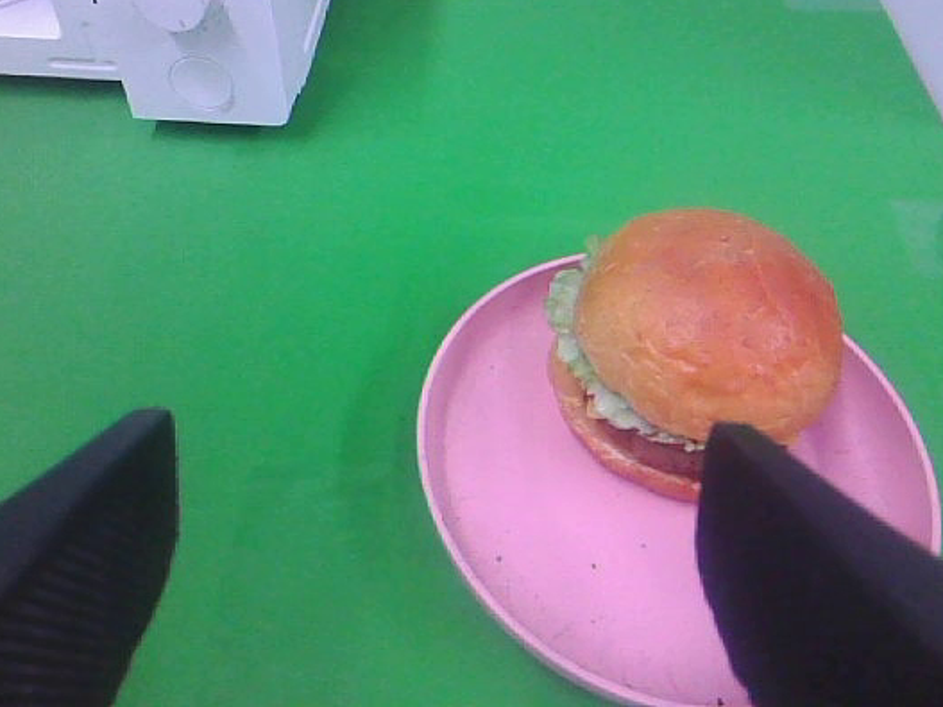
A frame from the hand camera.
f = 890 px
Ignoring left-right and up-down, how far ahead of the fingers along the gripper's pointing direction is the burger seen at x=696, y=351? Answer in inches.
7.7 in

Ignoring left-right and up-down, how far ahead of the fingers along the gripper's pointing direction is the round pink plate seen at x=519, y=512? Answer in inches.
8.3 in

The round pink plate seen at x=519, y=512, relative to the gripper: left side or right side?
Right

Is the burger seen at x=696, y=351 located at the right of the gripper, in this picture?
Yes

